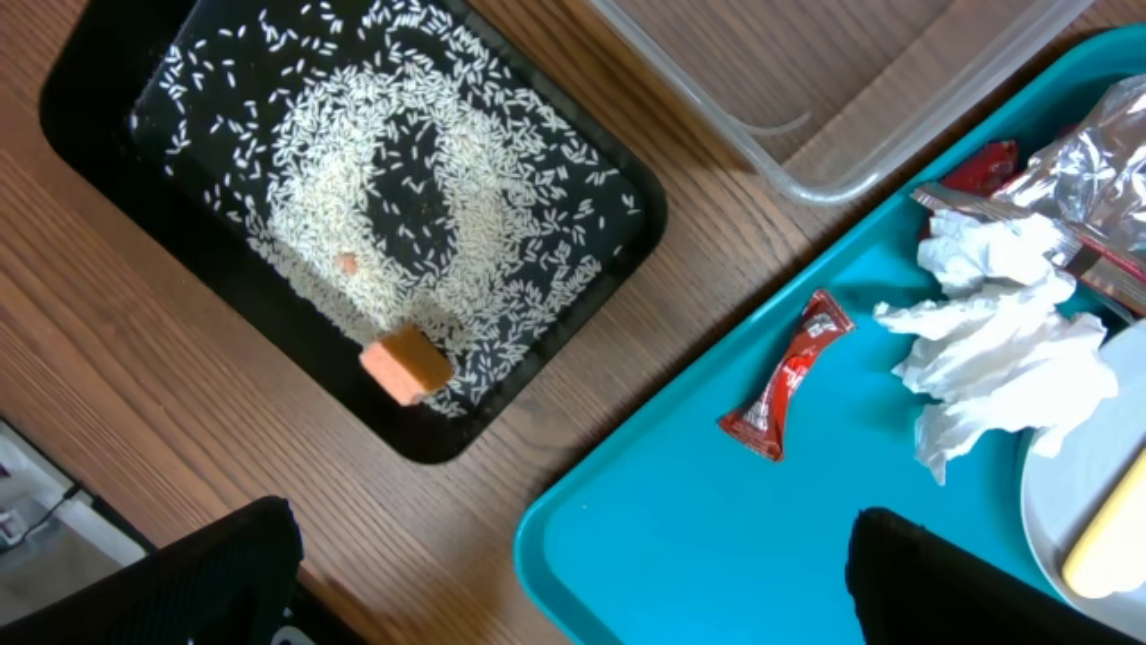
If you nudge a selection box from the orange cube seen at [403, 361] to the small red packet seen at [754, 427] on this image using arrow keys, do you press left or right? -> right
With the gripper at the image centre, which of its sides is more likely to bump the small red packet seen at [754, 427], left or right? -> right
